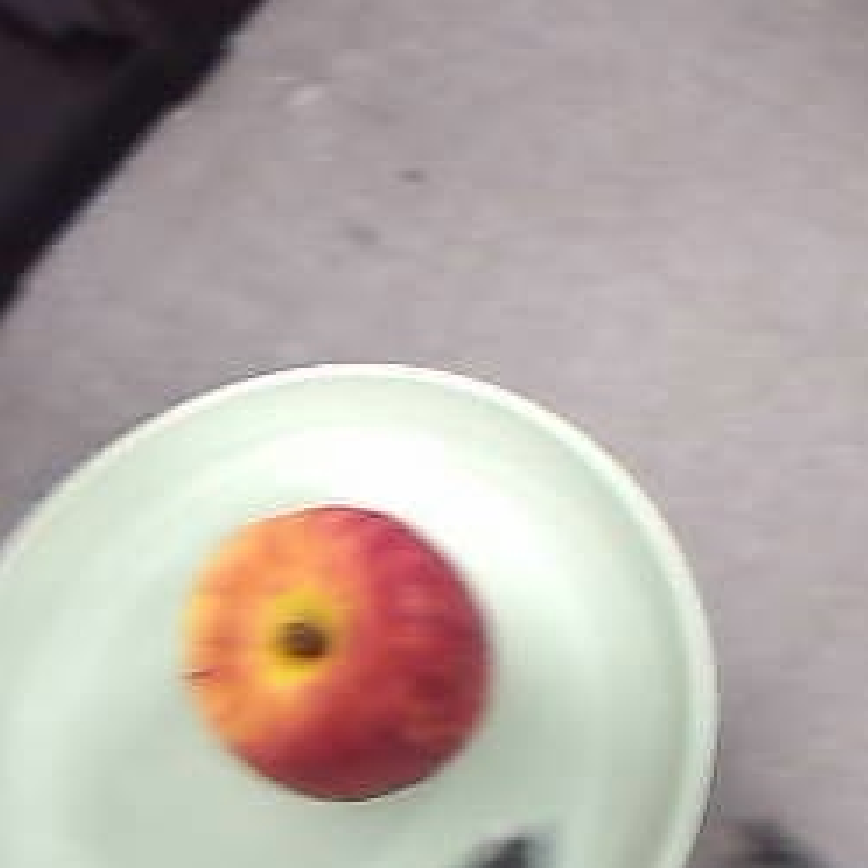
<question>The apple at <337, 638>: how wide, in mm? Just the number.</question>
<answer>62</answer>
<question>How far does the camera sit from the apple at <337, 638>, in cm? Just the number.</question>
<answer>31.4</answer>
